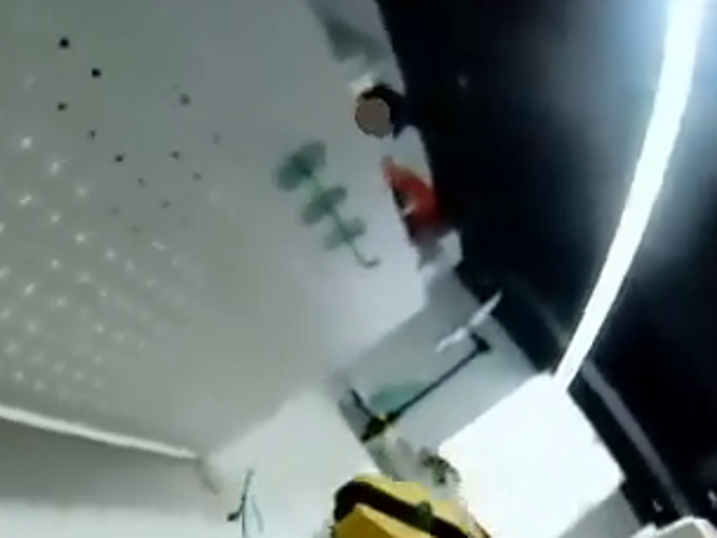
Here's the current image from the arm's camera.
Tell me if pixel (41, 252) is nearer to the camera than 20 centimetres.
no

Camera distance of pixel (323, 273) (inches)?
18.5 inches

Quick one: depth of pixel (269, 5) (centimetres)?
24.8 centimetres

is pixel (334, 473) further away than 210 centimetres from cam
no

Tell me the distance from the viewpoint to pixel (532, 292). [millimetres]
4848 millimetres

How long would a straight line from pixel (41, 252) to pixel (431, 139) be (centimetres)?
420.0 centimetres

